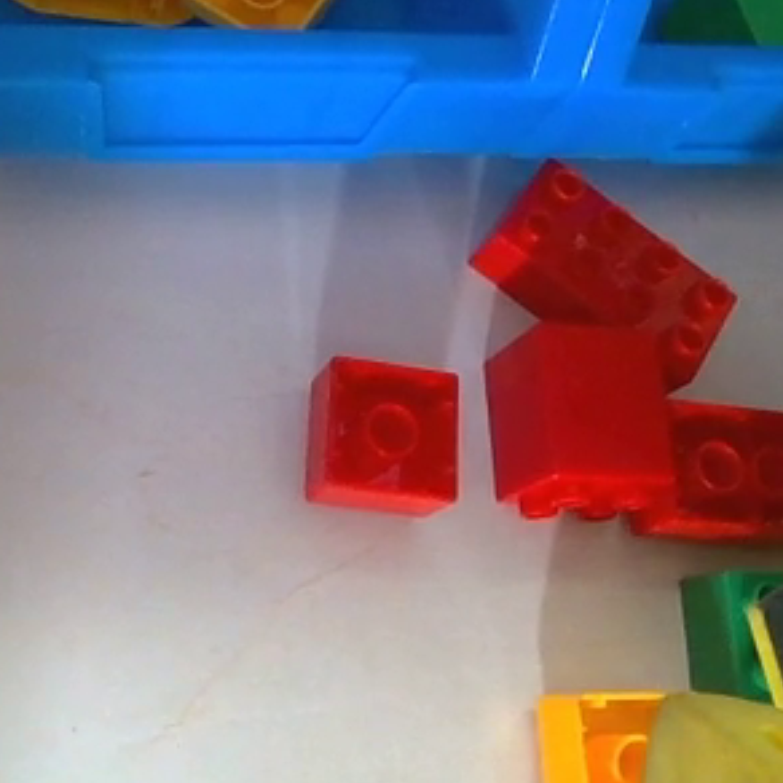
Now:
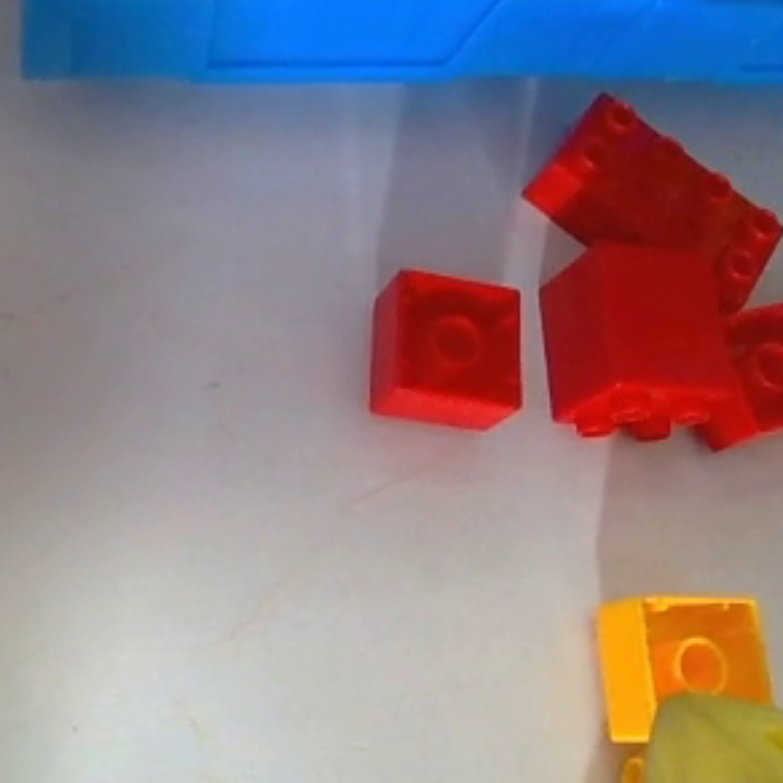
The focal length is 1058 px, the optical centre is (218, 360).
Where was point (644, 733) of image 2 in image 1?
out of view
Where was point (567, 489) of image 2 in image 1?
[508, 575]
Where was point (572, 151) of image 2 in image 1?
[517, 221]
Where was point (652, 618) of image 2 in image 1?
[590, 715]
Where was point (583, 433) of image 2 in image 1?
[526, 515]
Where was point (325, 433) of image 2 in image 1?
[260, 522]
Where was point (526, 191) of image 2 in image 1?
[473, 259]
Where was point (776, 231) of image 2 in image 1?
[727, 301]
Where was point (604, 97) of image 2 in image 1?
[551, 164]
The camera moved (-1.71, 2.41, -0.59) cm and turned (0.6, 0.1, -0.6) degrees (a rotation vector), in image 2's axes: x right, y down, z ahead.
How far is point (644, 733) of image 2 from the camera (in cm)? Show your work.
Match in image 1: out of view, so can't triangulate
Depth by eye ~ 23.6 cm
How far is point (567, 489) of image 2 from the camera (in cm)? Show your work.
Match in image 1: (508, 575)
Lens distortion: small
Corrected for the turn = (508, 575) rotated by (-0.6, -0.1, 0.6) degrees = (504, 589)
Parallax in y = 589 - 489 = 100 px
Pixels from centre = 589 - 360 = 229 px
Depth = (focal length * move down - pixels from centre * move ahead) / parallax = (1058 * 2.41 - 229 * (-0.59)) / 100 = (2549.78 - (-135.11)) / 100 = 2684.89 / 100 = 26.8 cm
